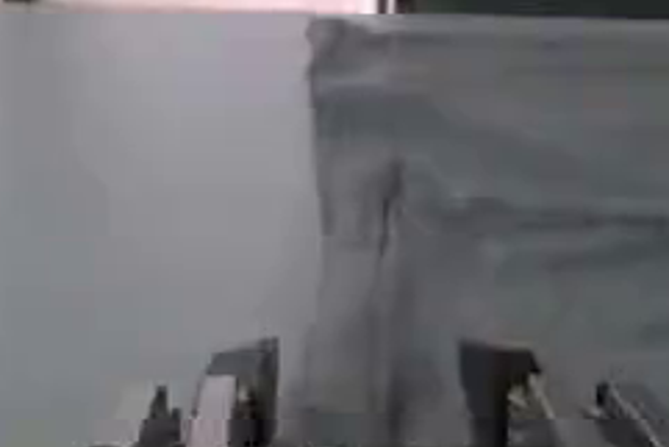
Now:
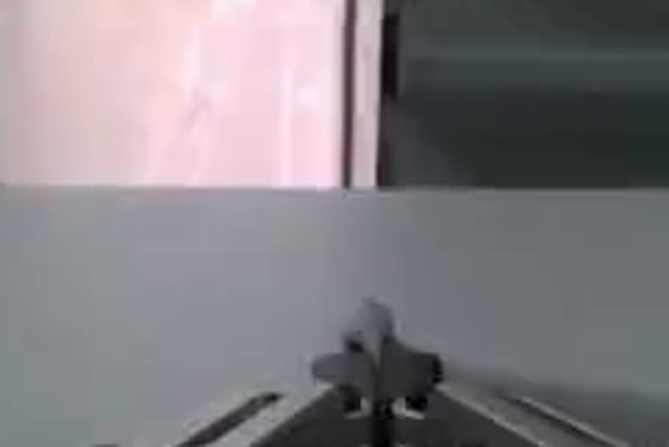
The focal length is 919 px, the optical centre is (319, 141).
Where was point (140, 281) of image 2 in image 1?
[157, 60]
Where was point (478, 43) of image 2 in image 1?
out of view
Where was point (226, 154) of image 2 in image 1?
hidden
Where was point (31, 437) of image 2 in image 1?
[69, 138]
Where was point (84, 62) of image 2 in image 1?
out of view
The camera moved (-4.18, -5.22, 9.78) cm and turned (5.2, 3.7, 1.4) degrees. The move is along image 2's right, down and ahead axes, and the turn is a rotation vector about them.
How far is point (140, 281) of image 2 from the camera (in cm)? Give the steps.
Match in image 1: (157, 60)
Lens distortion: small
Corrected for the turn = (157, 60) rotated by (-5.2, -3.7, -1.4) degrees = (95, 148)
Parallax in y = 148 − 281 = -133 px
Pixels from centre = 148 − 141 = 7 px
Depth = (focal length × move down − pixels from centre × move ahead) ÷ parallax = (919 × (-5.22) − 7 × 9.78) ÷ (-133) = (-4797.18 − 68.46) ÷ (-133) = -4865.64 ÷ (-133) = 36.6 cm
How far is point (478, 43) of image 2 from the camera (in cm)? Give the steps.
Match in image 1: out of view, so can't triangulate
Depth by eye ≈ 100.7 cm
